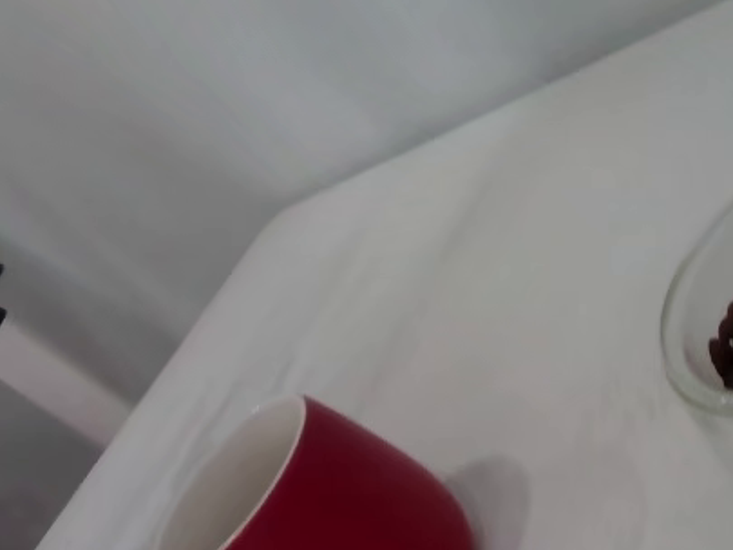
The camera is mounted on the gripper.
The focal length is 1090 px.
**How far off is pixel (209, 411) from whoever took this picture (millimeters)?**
743mm.

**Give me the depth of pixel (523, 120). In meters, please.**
0.637m.

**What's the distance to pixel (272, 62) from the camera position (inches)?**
30.7in.

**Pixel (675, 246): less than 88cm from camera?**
Yes.

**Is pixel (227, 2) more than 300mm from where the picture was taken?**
Yes.

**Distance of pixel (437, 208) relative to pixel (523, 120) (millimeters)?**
73mm.

